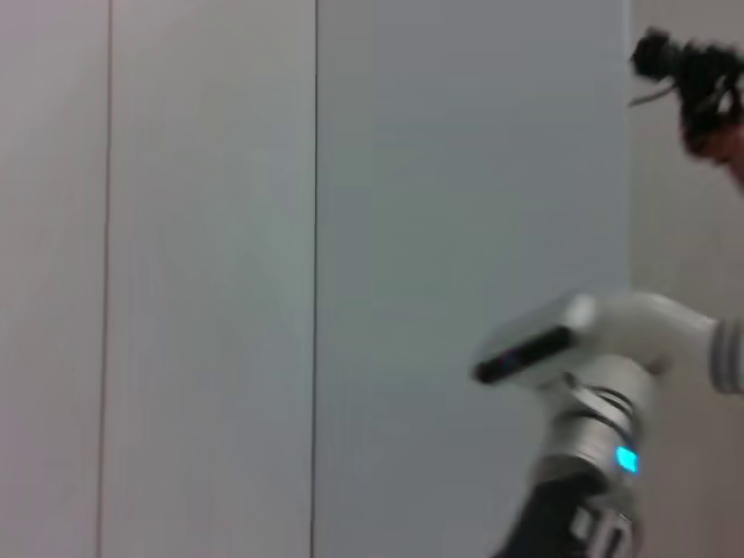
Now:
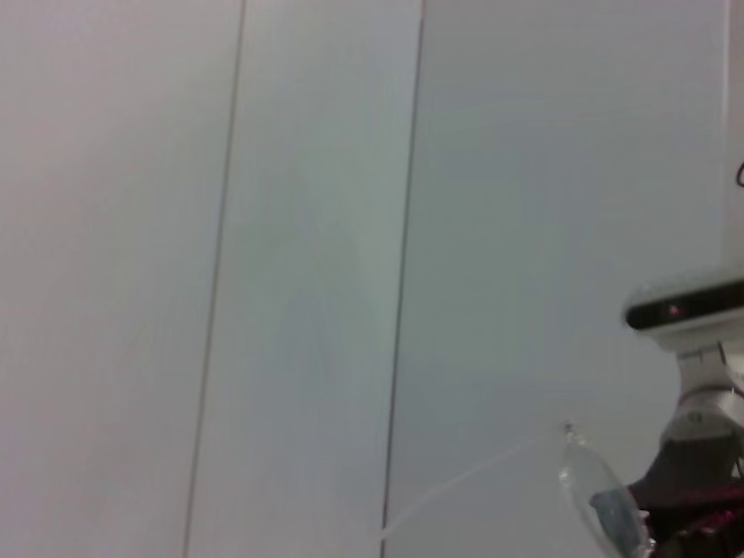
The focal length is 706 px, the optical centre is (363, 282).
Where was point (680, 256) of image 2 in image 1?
[591, 238]
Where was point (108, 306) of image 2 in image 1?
out of view
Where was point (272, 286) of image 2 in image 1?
[174, 310]
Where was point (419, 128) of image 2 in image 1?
[324, 113]
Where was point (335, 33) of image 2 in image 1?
[224, 23]
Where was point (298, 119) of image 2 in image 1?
[189, 124]
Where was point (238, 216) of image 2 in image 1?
[129, 242]
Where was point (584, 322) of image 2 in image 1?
[501, 309]
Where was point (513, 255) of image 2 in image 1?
[428, 244]
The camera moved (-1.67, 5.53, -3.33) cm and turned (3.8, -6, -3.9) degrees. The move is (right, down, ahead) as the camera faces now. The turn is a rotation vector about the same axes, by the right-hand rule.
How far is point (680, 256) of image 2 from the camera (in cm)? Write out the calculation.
In image 1: (591, 238)
Lens distortion: small
Without the rotation = (591, 238) rotated by (-3.8, 6, 3.9) degrees = (676, 303)
Parallax in y = 303 - 256 = 47 px
Pixels from centre = 303 - 282 = 21 px
Depth = (focal length · move down - pixels from centre · move ahead) / parallax = (706 · 5.53 - 21 · (-3.33)) / 47 = (3904.18 - (-69.93)) / 47 = 3974.11 / 47 = 84.6 cm
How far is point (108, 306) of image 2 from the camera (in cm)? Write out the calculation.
In image 1: out of view, so can't triangulate
Depth ≈ 50.3 cm
